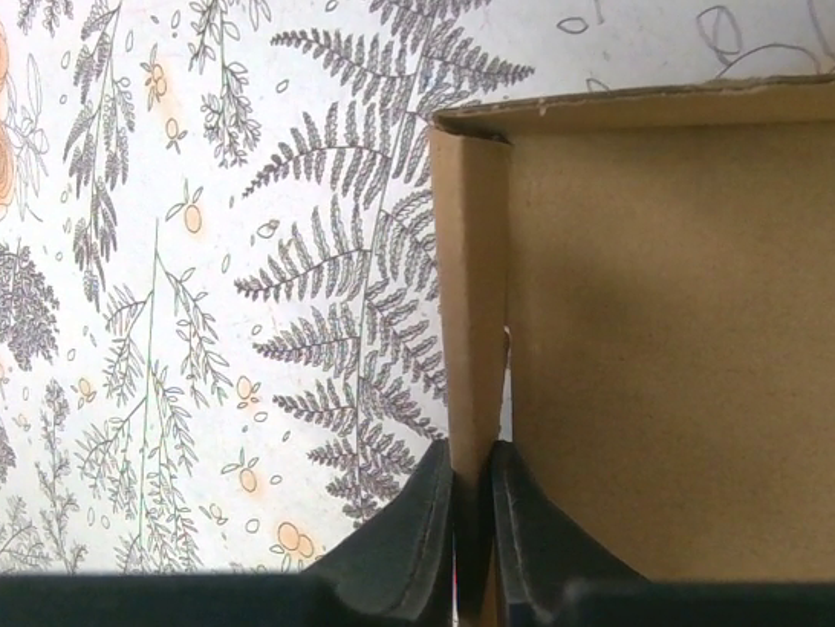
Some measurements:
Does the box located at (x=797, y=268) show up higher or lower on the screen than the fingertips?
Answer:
Higher.
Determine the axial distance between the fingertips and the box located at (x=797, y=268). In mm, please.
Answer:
9 millimetres.
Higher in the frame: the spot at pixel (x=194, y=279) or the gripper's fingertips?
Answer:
The spot at pixel (x=194, y=279).
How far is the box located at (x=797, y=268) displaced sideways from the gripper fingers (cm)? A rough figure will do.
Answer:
6 centimetres to the right.
